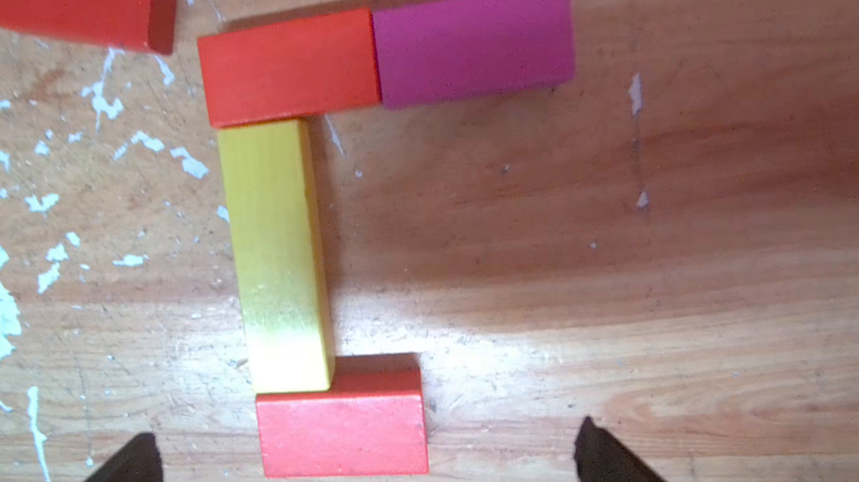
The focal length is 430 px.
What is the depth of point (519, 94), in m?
0.15
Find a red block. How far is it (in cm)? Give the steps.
Location: (343, 426)
Endpoints: (259, 428), (424, 421)
Size in the image = √((424 - 259)² + (428 - 421)²) = 165 px
Physical size ≈ 5.9 cm
Distance = focal length · physical size / size in the image = 430 · 5.9 / 165 = 15.4 cm
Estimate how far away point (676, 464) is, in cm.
15.7
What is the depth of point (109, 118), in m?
0.17
